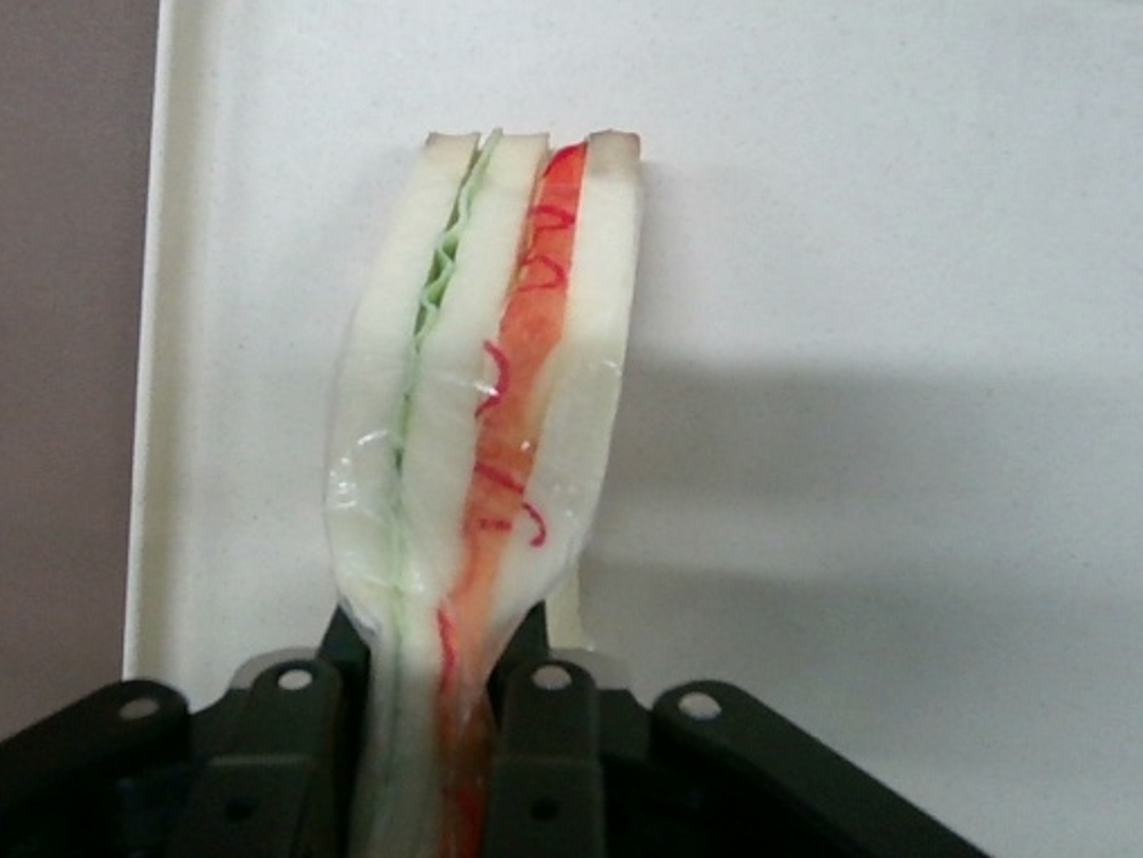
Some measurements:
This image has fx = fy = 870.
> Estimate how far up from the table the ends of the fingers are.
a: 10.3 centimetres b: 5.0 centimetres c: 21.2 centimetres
b
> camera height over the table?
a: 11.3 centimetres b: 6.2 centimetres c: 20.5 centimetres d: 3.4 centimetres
c
